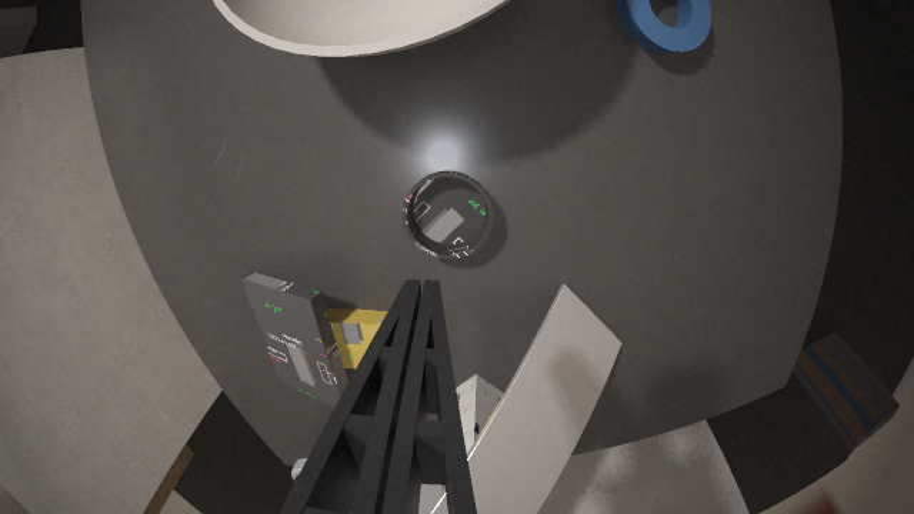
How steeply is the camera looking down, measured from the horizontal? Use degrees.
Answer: Approximately 64°
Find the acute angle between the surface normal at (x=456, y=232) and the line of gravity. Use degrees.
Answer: Approximately 0°
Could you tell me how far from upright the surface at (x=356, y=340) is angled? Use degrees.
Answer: Approximately 90°
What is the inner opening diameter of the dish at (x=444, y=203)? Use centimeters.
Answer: Approximately 5cm
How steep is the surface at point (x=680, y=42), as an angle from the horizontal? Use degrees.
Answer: Approximately 0°
